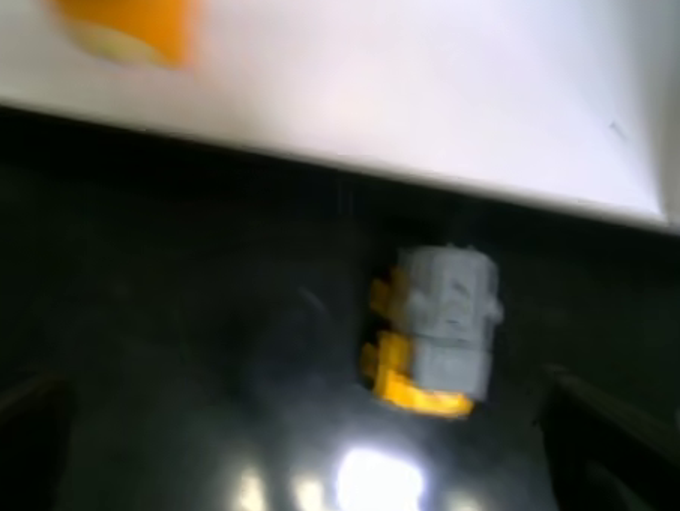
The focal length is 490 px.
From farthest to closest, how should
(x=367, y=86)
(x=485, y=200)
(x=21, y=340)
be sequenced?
1. (x=485, y=200)
2. (x=21, y=340)
3. (x=367, y=86)

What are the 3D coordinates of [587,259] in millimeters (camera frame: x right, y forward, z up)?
(175, 369, -3)

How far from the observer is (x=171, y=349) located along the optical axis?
302 mm

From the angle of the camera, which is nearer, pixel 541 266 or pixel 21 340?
pixel 21 340

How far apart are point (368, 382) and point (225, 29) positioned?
0.751 ft

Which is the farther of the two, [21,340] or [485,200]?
[485,200]

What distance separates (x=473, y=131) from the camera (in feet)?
0.867

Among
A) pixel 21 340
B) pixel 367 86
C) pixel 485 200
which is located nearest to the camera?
pixel 367 86

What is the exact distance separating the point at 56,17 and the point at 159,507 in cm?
28.3

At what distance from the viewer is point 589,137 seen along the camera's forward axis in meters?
0.278

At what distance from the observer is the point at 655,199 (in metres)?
0.280

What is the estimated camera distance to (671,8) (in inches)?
11.64

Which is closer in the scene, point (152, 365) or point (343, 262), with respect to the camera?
point (152, 365)

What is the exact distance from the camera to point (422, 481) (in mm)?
325

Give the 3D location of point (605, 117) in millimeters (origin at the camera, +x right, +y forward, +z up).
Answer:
(143, 281, 74)

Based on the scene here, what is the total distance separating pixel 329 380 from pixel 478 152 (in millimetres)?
167

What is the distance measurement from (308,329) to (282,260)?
0.161ft

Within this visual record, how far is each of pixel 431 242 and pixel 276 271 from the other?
0.109 m

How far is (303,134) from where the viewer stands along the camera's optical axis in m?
0.245

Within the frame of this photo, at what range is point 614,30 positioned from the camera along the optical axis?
11.36 inches

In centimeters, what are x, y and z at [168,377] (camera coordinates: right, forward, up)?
(-10.9, 29.9, -7.8)

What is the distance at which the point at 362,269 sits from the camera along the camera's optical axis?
0.335 metres

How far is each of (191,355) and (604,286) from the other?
29.3 cm
